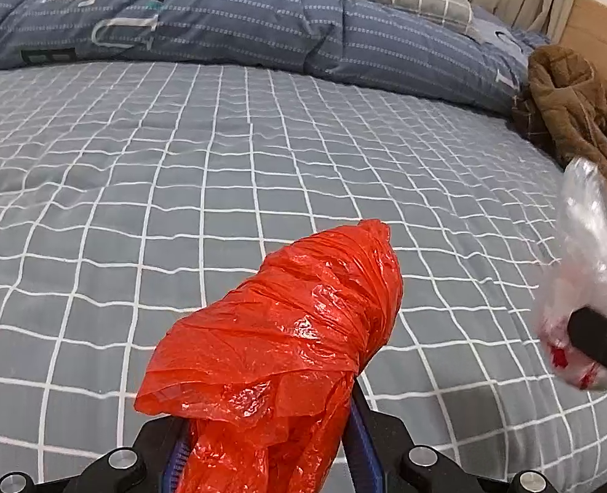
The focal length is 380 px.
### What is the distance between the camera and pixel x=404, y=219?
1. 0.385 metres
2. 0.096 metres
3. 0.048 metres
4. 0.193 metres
1. 0.385 metres

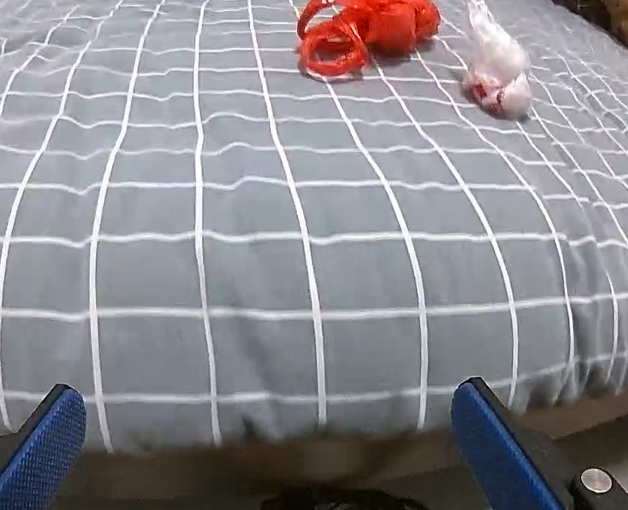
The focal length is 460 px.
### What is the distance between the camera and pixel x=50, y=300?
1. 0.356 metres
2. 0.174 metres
2. 0.174 metres

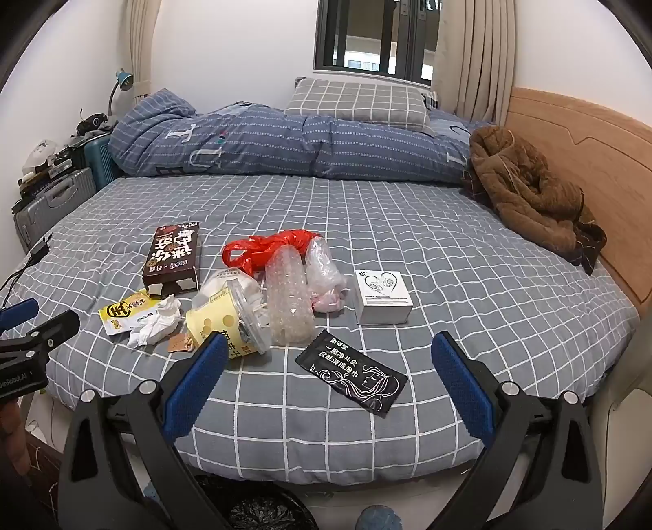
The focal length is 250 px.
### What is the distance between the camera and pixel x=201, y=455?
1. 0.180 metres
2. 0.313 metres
1. 0.180 metres

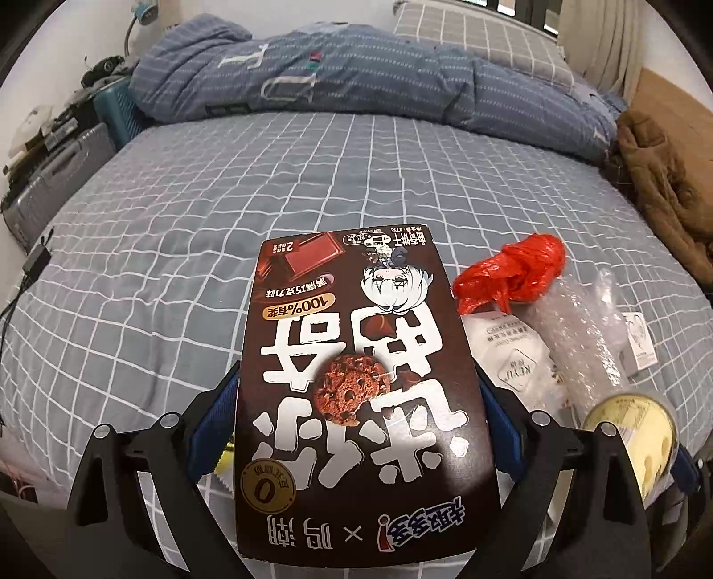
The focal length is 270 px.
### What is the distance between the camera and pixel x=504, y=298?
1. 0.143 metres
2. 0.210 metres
2. 0.210 metres

